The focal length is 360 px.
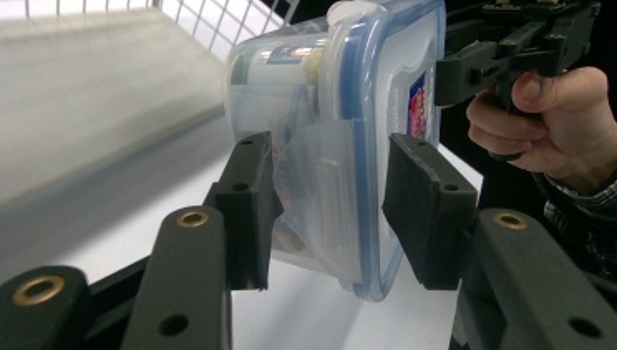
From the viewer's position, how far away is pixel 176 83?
1.094 ft

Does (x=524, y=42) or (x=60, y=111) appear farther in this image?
(x=60, y=111)

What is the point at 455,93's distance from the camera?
17.7 cm

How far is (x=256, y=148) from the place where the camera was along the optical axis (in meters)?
0.11

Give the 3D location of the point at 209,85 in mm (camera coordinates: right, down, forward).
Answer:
(-98, -89, 356)

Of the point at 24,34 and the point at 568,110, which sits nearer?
the point at 568,110

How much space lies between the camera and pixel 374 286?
143 millimetres

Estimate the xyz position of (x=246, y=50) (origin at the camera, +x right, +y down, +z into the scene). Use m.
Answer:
(-0.023, -0.047, 0.135)

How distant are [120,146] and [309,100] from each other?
0.20 meters

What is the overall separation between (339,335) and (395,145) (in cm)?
19.9

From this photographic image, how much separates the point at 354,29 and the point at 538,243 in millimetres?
72

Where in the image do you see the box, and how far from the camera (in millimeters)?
(340, 130), 109 millimeters

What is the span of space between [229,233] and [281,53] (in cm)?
6.9

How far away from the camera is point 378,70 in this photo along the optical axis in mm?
113

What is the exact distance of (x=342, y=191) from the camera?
0.395 feet

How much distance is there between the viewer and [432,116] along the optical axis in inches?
7.29

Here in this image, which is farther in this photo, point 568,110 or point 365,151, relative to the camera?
point 568,110

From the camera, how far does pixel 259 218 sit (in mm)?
86
